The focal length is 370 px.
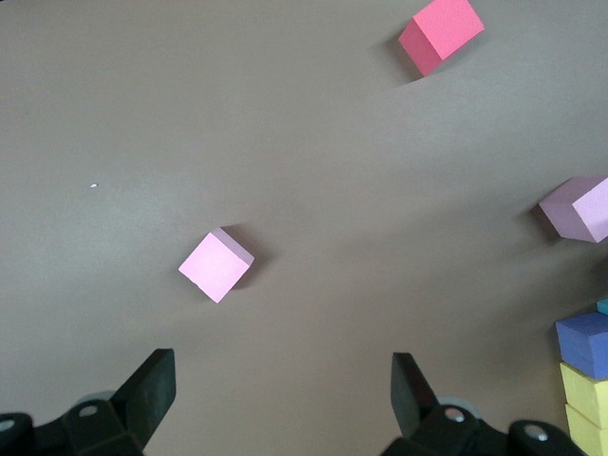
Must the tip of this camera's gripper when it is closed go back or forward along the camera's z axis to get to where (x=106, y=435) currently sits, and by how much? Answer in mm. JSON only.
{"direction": "back", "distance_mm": 68}

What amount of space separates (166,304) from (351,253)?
0.853ft

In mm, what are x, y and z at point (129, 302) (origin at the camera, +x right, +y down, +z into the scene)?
(-240, 95, 495)

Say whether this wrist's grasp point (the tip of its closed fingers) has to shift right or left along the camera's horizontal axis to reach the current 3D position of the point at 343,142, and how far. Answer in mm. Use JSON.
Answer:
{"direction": "right", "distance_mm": 58}

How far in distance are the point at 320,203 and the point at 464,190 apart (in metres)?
0.194

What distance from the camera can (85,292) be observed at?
0.492 meters

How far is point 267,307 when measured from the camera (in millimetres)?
501

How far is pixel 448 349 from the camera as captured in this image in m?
0.516

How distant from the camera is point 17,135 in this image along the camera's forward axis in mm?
468

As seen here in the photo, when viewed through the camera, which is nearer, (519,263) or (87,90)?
(87,90)

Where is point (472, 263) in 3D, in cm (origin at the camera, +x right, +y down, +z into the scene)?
(22.8, 4.3, 50.4)

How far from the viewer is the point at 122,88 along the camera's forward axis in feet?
1.532

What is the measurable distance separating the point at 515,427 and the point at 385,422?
0.483 metres

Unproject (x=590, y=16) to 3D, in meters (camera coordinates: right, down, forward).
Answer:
(0.367, -0.279, 0.475)

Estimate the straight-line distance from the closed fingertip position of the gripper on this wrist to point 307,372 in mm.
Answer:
374

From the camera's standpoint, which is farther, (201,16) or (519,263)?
(519,263)

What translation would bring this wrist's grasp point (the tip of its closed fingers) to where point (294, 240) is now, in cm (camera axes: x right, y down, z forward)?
(-0.6, -5.1, 32.9)

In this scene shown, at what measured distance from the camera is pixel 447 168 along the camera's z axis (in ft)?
1.607

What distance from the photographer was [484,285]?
508 millimetres

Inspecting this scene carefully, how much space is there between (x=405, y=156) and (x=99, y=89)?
40.4cm

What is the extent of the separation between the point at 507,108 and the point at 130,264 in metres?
0.543

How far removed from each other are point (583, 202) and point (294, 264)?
1.186 feet

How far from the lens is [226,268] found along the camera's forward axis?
0.434 m

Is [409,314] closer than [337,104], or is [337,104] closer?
[337,104]

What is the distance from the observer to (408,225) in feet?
1.627
